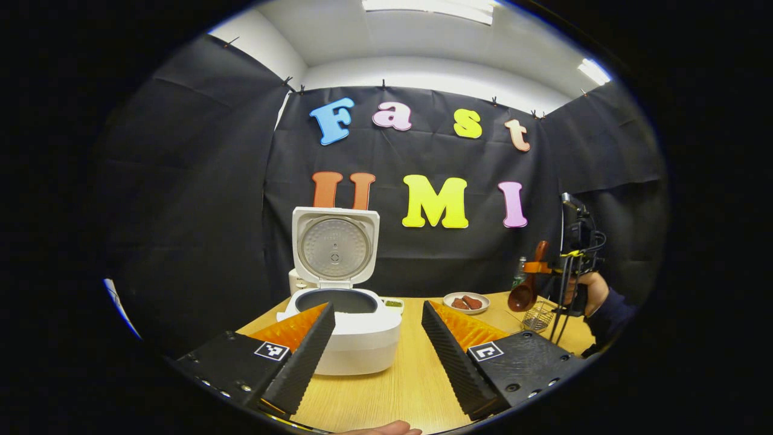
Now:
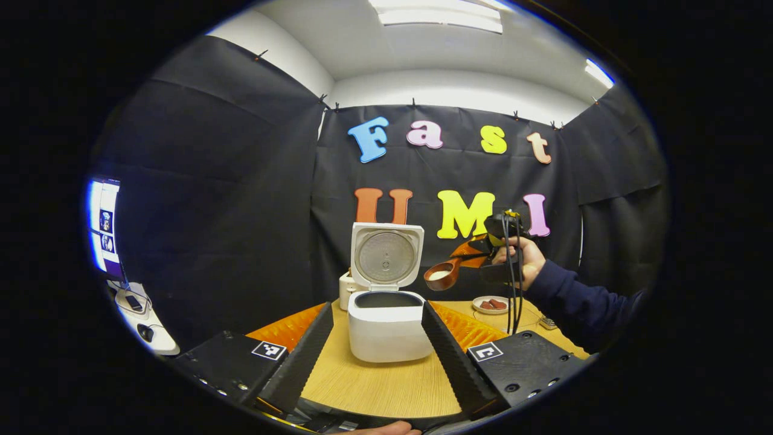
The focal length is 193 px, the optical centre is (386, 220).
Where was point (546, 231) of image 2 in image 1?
[522, 221]
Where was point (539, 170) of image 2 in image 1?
[517, 157]
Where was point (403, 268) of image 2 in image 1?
[357, 261]
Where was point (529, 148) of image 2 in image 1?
[507, 134]
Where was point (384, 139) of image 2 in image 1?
[348, 120]
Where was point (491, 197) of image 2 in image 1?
[463, 183]
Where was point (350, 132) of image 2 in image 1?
[312, 113]
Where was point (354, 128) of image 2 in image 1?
[317, 110]
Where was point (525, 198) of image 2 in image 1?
[500, 186]
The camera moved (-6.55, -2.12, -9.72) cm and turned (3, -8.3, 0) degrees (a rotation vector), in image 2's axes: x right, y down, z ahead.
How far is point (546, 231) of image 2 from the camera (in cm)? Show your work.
In image 1: (522, 221)
Lens distortion: too large to triangulate
Estimated depth: about 82.1 cm
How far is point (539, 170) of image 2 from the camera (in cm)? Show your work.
In image 1: (517, 157)
Lens distortion: too large to triangulate
Estimated depth: about 87.4 cm
